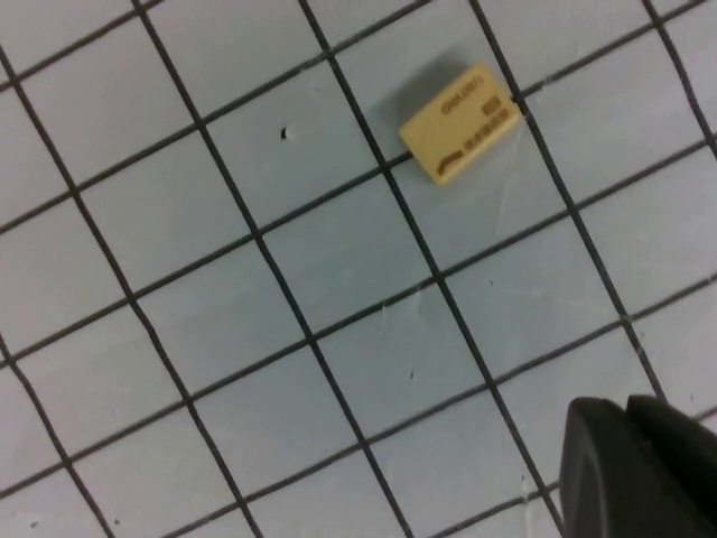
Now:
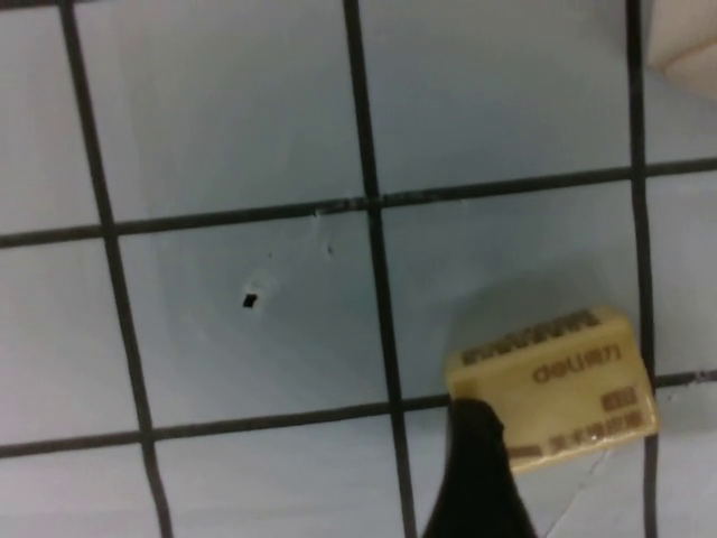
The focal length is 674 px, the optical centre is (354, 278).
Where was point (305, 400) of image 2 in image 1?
[332, 181]
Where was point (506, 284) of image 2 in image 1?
[418, 72]
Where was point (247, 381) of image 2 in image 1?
[297, 181]
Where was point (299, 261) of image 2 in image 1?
[302, 103]
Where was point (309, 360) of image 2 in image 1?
[327, 157]
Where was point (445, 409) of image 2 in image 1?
[412, 159]
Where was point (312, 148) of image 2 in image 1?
[286, 38]
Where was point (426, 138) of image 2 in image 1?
[344, 9]
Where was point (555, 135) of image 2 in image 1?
out of view
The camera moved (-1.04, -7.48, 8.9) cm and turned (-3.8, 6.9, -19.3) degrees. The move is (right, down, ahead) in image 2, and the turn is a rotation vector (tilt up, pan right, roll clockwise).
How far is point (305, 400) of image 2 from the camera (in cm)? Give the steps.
Match in image 1: (332, 181)
Lens distortion: small
Corrected for the turn = (332, 181) rotated by (3.8, -6.9, 19.3) degrees = (293, 119)
Shift in y = 119 - 400 = -281 px
Pixels from centre = 119 - 278 = -159 px
Depth = (focal length * move down - pixels from centre * move ahead) / shift = (674 * (-7.48) - (-159) * 8.9) / (-281) = (-5041.52 - (-1415.1)) / (-281) = -3626.42 / (-281) = 12.9 cm
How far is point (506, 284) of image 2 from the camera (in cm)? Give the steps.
Match in image 1: (418, 72)
Lens distortion: small
Corrected for the turn = (418, 72) rotated by (3.8, -6.9, 19.3) degrees = (411, 45)
Shift in y = 45 - 284 = -239 px
Pixels from centre = 45 - 278 = -233 px
Depth = (focal length * move down - pixels from centre * move ahead) / shift = (674 * (-7.48) - (-233) * 8.9) / (-239) = (-5041.52 - (-2073.7)) / (-239) = -2967.82 / (-239) = 12.4 cm
